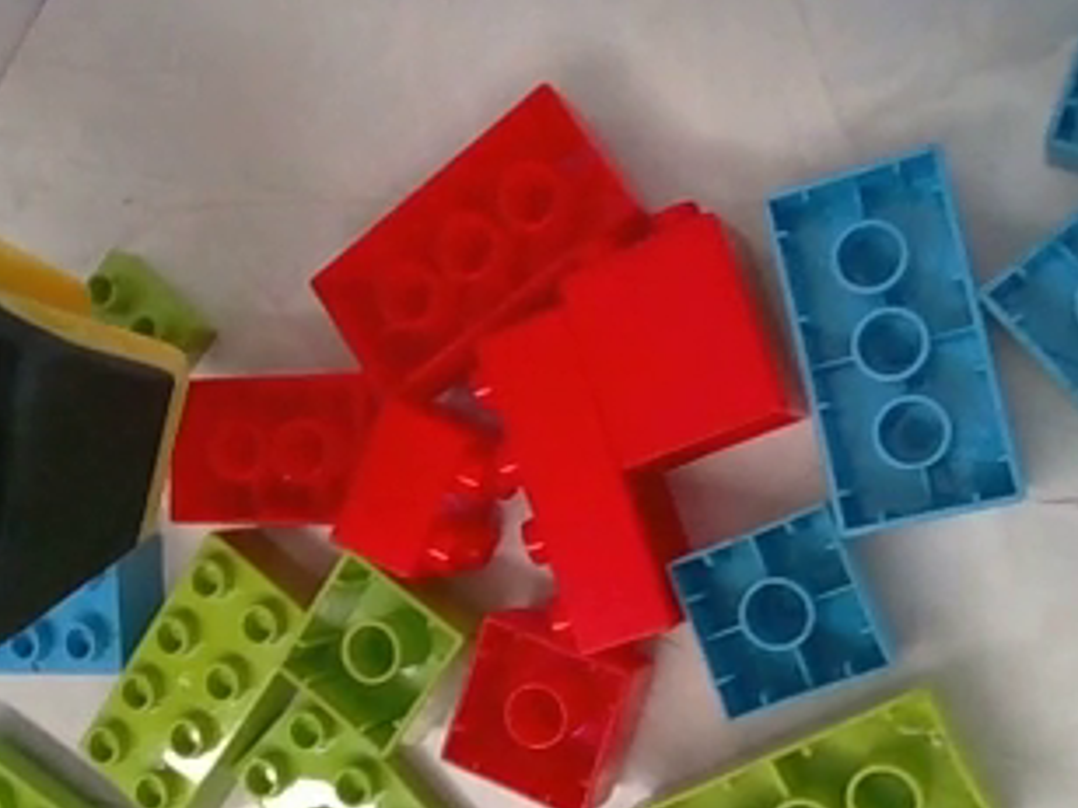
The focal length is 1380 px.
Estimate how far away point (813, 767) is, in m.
0.26
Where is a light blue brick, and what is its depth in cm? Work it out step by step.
Location: (890, 337)
Edge pixels: (852, 172), (935, 516)
Size in pixels = sqrt((935 - 852)**2 + (516 - 172)**2) = 354 px
Actual size ~ 6.3 cm
Distance = focal length * actual size / size in pixels = 1380 * 6.3 / 354 = 24.6 cm
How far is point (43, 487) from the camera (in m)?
0.22
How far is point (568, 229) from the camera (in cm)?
26.7
